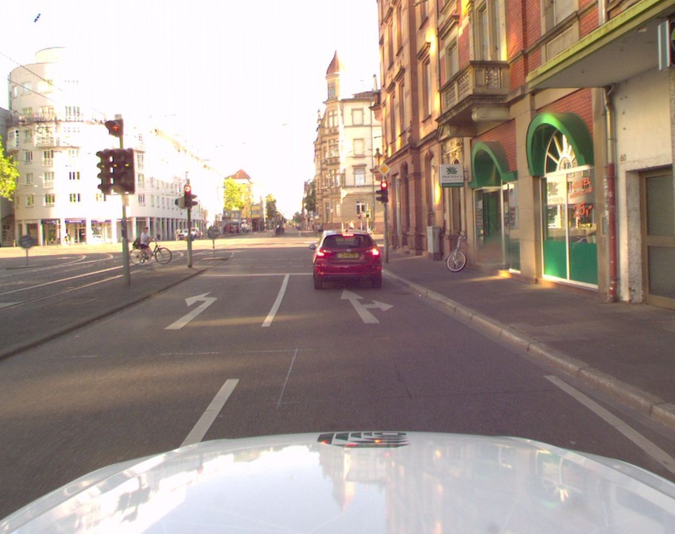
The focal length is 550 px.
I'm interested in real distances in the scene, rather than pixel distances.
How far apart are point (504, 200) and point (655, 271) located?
22.8 ft

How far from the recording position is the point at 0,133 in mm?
76082

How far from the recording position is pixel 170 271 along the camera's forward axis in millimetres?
18427

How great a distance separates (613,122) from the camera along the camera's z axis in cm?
908

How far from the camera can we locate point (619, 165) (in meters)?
9.04

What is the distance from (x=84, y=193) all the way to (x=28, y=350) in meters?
69.9

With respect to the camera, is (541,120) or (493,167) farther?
(493,167)

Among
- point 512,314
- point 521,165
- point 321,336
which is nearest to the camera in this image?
point 321,336

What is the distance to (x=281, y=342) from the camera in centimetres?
739

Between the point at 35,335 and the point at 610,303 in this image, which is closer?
the point at 35,335

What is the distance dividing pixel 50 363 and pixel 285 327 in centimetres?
316

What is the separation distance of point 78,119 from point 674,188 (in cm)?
7425

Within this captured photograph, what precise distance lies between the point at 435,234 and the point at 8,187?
6236 centimetres

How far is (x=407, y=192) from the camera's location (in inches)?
1031

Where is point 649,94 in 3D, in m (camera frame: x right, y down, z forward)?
(4.86, -2.63, 8.11)

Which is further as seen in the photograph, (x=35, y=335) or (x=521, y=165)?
(x=521, y=165)

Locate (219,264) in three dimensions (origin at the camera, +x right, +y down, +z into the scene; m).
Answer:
(-4.78, -0.17, 22.60)

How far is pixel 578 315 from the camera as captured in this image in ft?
26.4

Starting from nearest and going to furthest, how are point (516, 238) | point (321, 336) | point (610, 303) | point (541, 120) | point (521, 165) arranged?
point (321, 336) → point (610, 303) → point (541, 120) → point (521, 165) → point (516, 238)

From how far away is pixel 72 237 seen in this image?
7293cm

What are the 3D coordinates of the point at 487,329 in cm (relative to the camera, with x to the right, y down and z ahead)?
(220, 88, 798)

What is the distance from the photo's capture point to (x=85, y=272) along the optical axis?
1973cm

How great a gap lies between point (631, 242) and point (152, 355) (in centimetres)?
765
